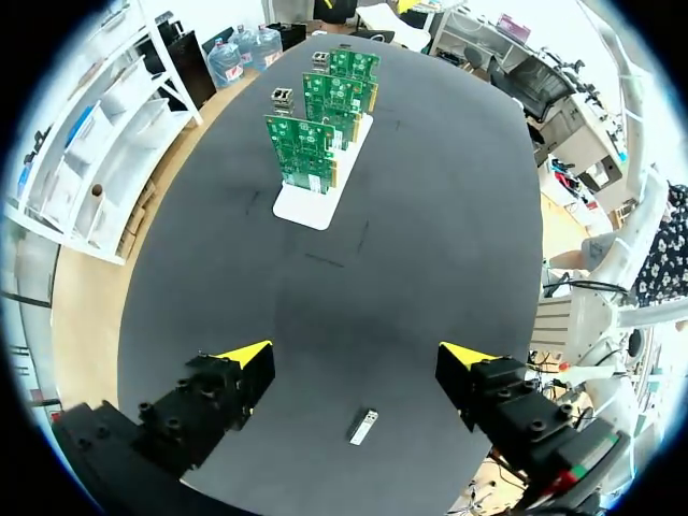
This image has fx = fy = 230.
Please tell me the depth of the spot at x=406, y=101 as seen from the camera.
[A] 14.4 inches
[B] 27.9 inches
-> [A] 14.4 inches
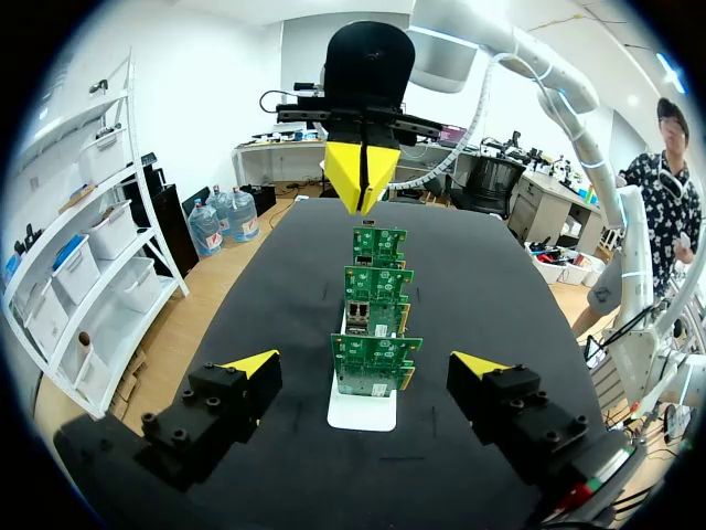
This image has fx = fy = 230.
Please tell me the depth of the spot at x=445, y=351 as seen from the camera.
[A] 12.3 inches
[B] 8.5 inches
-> [A] 12.3 inches
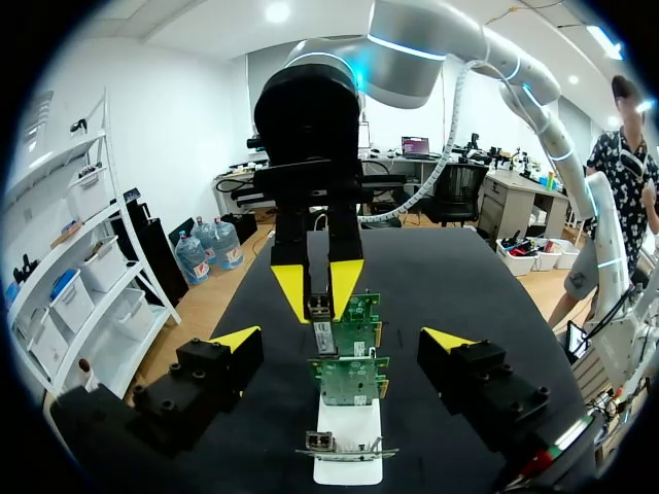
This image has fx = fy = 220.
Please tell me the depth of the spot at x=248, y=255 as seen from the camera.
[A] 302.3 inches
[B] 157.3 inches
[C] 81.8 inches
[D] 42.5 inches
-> [C] 81.8 inches
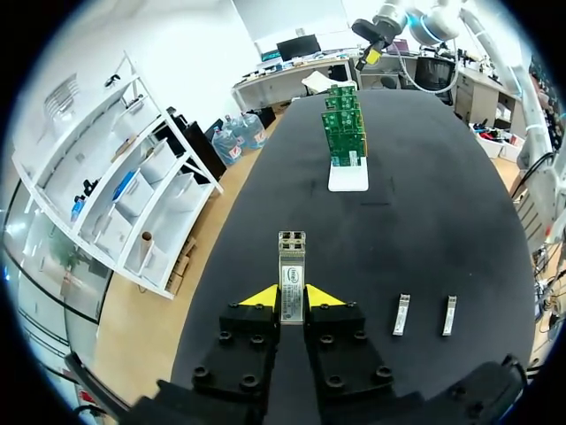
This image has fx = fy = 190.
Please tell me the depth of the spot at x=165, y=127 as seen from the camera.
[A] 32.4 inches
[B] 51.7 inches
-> [B] 51.7 inches
